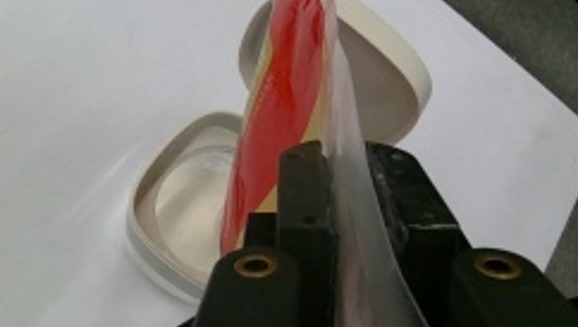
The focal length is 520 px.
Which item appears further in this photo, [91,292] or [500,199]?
[500,199]

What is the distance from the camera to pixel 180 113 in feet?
1.102

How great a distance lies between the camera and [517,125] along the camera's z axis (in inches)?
16.35

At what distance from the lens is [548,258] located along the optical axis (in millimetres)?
391

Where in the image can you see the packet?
(292, 46)

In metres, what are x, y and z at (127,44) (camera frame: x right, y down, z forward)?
(-0.104, -0.077, 0.339)

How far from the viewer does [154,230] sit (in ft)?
0.719

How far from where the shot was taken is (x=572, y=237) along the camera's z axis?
126.4 centimetres

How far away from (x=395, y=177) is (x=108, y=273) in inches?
9.49

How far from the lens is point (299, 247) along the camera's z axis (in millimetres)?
83

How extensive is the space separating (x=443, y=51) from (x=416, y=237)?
36.2 centimetres

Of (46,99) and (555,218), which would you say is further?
(555,218)

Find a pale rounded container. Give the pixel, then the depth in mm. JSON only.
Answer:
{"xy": [175, 213], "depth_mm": 317}

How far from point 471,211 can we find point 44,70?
306mm

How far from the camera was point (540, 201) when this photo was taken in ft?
1.320

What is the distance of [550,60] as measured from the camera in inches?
53.90

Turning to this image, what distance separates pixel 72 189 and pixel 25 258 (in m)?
0.046

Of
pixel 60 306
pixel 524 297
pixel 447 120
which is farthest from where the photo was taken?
pixel 447 120

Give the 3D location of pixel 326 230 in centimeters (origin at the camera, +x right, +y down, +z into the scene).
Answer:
(0.6, 1.1, 8.3)
